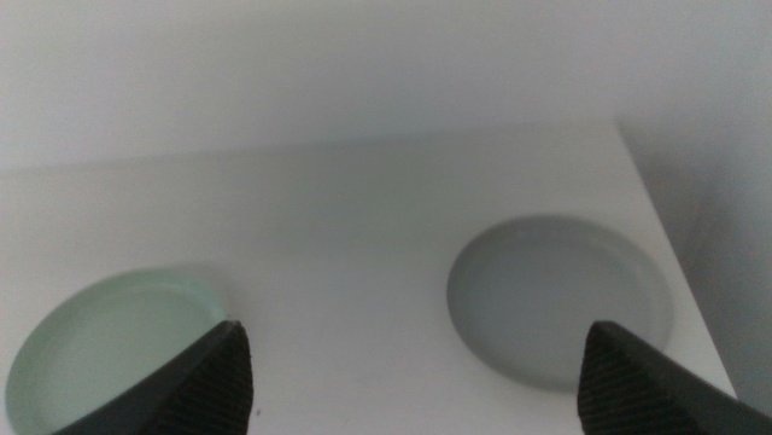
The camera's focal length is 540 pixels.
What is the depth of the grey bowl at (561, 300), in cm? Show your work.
Physical size ≈ 18.1 cm
Opposite edges: (465, 343), (646, 254)
Size in pixels = √((646 - 465)² + (343 - 254)²) = 202 px
Depth = focal length · physical size / size in pixels = 540 · 18.1 / 202 = 48.4 cm
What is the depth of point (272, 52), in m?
0.59
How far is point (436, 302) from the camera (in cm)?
50.0
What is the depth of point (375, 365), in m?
0.46
